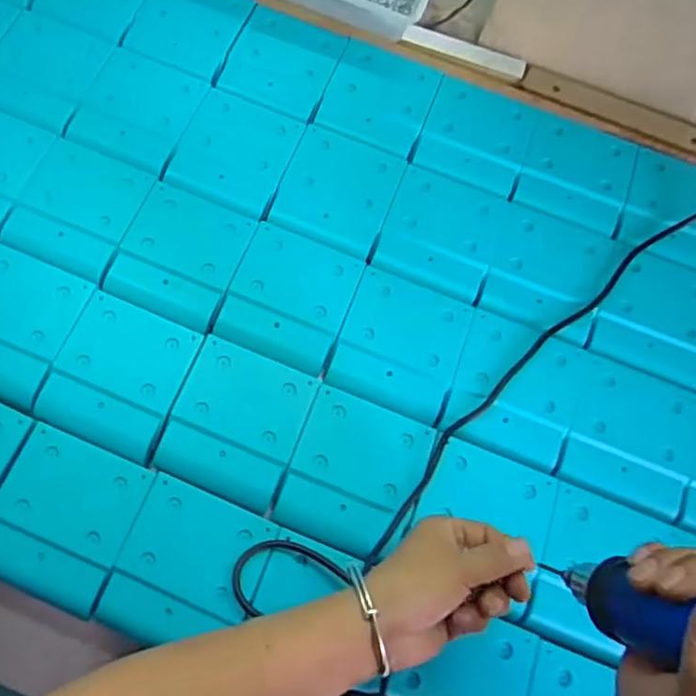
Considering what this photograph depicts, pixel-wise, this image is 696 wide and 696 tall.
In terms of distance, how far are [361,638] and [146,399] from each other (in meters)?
0.239

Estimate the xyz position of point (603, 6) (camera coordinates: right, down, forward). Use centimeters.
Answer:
(24.3, -32.9, 60.2)

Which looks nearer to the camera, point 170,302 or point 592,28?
point 170,302

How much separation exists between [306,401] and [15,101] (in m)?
0.390

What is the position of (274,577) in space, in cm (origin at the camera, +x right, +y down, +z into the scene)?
(-5.5, 16.6, 46.4)

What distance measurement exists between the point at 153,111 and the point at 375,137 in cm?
21.3

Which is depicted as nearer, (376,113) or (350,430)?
(350,430)

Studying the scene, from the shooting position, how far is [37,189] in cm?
52.3

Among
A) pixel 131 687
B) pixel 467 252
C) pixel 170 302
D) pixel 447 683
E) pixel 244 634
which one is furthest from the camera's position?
pixel 467 252

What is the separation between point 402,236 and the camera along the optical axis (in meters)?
0.563

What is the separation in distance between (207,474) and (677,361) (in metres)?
0.410

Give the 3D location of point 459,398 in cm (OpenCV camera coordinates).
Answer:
(9.0, 4.0, 53.1)

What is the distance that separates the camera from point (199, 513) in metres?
0.471

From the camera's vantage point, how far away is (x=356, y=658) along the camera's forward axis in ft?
1.212

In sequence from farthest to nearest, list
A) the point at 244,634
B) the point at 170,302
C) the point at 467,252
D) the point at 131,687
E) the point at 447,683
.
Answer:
the point at 467,252
the point at 170,302
the point at 447,683
the point at 244,634
the point at 131,687

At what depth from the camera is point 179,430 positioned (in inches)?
19.19

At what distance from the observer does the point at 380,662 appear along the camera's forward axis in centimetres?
37.0

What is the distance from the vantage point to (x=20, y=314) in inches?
19.28

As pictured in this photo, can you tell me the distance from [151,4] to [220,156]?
0.190 metres

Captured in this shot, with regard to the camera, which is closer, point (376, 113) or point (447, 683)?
point (447, 683)

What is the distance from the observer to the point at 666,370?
56.3 centimetres

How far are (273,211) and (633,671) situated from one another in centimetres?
41.1

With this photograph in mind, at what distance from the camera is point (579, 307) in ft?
1.846
